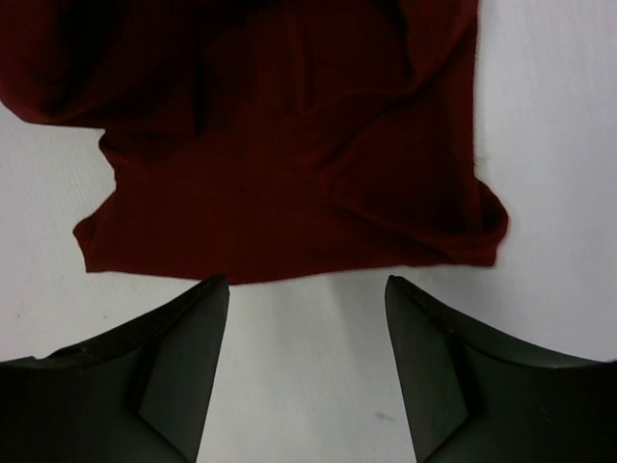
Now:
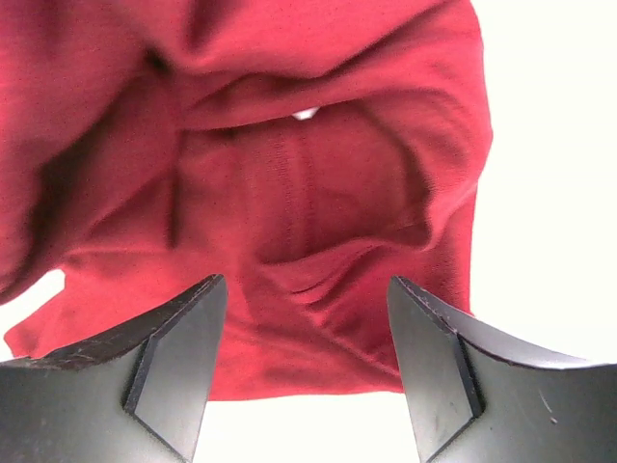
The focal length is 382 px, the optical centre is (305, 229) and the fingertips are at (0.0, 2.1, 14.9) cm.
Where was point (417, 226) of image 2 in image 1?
[404, 64]
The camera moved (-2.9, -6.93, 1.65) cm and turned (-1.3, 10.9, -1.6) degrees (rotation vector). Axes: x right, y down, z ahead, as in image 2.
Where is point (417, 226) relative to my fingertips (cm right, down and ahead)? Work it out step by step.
In image 1: (404, 64)
Lens distortion: small
Corrected for the turn = (404, 64) rotated by (1.3, -10.9, 1.6) degrees = (334, 61)
Shift in y = 61 - 226 = -165 px
Pixels from centre = 61 - 229 = -168 px
Depth = (focal length · move down - pixels from centre · move ahead) / shift = (382 · (-6.93) - (-168) · 1.65) / (-165) = (-2647.26 - (-277.2)) / (-165) = -2370.06 / (-165) = 14.4 cm
Right of the camera = (x - centre x) · depth / focal length = (417 - 305) · 14.4 / 382 = 4.2 cm
Down from the camera = (y - centre y) · depth / focal length = (226 - 229) · 14.4 / 382 = -0.1 cm
Offset = (right, down, depth) - fingertips = (4.2, -0.1, 14.4) - (0.0, 2.1, 14.9) = (4.2, -2.2, -0.5) cm
Between the fingers? maybe
